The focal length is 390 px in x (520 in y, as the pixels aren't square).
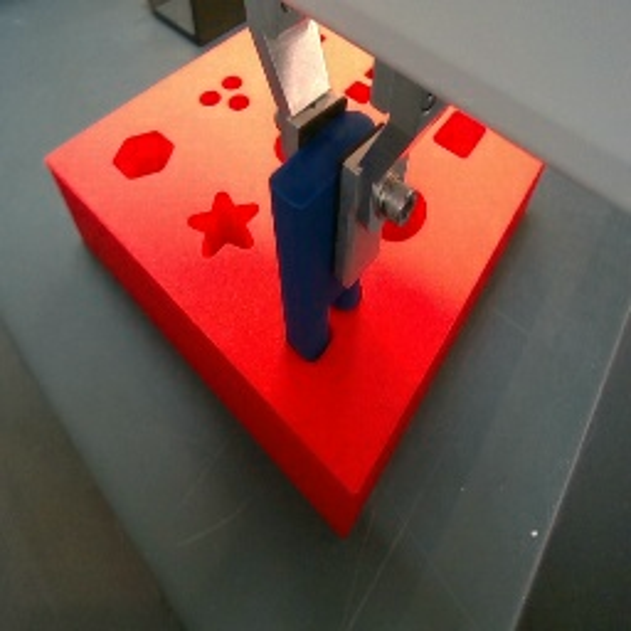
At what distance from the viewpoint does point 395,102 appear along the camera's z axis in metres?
0.105

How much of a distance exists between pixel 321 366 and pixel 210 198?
0.100 meters

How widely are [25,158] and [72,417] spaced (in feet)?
0.632

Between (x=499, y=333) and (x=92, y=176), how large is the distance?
0.251 metres

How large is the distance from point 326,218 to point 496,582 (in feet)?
0.485

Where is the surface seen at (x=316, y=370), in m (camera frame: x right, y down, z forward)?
(0.004, 0.017, 0.166)

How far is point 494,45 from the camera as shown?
2.46 inches

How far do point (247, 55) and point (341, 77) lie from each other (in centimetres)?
7.2

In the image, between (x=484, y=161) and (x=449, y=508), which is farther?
(x=484, y=161)

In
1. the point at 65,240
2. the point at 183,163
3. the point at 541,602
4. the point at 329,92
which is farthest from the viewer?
the point at 65,240

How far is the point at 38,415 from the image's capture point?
207 millimetres

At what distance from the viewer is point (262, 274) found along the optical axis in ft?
0.622

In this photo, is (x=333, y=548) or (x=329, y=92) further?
(x=333, y=548)

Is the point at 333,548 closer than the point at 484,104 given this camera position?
No

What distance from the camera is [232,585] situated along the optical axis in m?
0.172

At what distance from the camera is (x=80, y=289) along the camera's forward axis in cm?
24.5

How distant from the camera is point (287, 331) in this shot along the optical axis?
0.164 metres

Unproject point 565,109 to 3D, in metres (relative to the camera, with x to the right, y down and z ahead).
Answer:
(0.039, -0.024, 0.059)

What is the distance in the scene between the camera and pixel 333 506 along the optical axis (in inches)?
6.46

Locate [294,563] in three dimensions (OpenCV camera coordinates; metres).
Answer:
(-0.006, 0.084, 0.176)

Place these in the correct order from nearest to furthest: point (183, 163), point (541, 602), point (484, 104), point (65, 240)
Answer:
point (484, 104) → point (541, 602) → point (183, 163) → point (65, 240)

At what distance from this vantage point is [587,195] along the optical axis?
0.296m

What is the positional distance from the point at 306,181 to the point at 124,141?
0.169m
